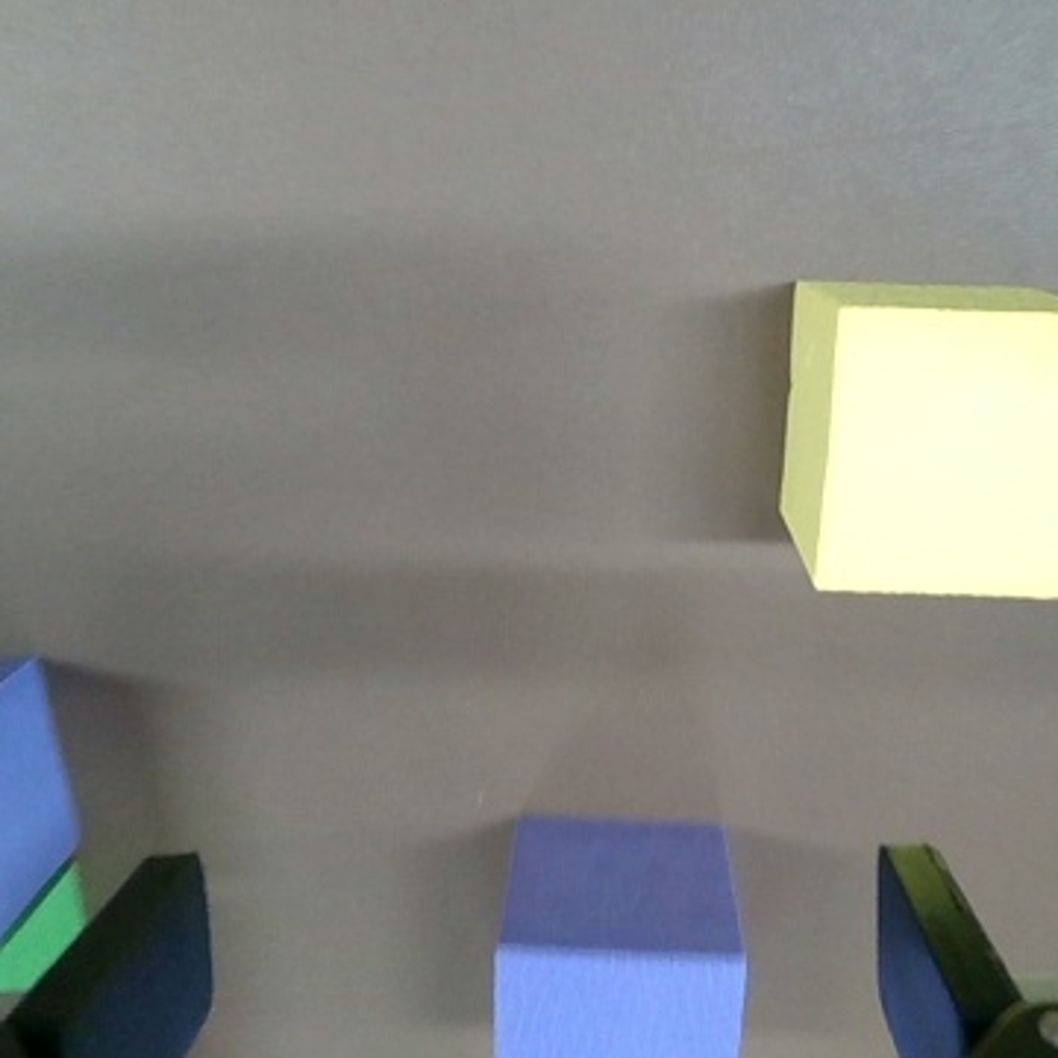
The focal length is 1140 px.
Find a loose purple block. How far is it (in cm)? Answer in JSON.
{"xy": [618, 994], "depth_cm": 27.5}
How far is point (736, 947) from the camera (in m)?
0.277
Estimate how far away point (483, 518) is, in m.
0.307
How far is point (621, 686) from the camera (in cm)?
31.9
